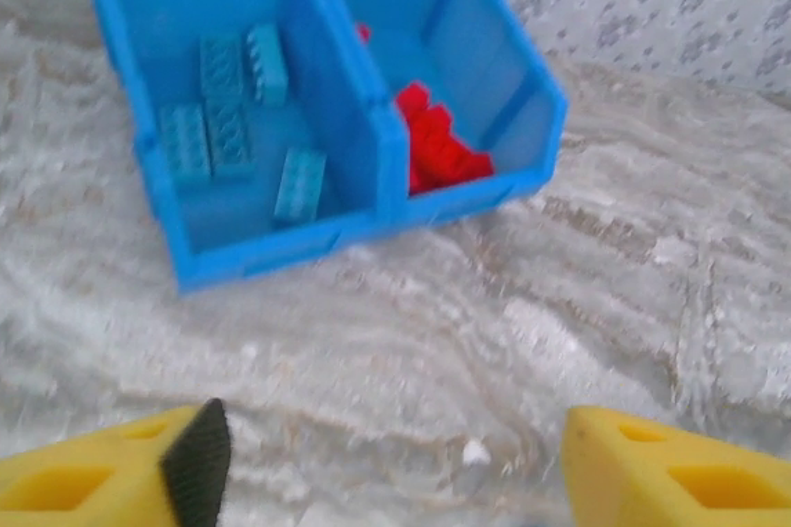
Prompt: How long is the blue lego located at (261, 42) in reality? Measure in centimeters. Digits only.
Response: 7.0

Prompt: the blue lego located at (261, 42) how wide
Measure in centimeters. Digits only.
Response: 2.9

Prompt: Hey, how wide's the light blue studded brick located at (225, 117)? Measure in centimeters. Digits only.
Response: 3.1

Prompt: Roughly how far is the light blue studded brick located at (225, 117) from the blue lego located at (261, 42) in the actual scene? Measure in centimeters. Digits only.
Response: 7.7

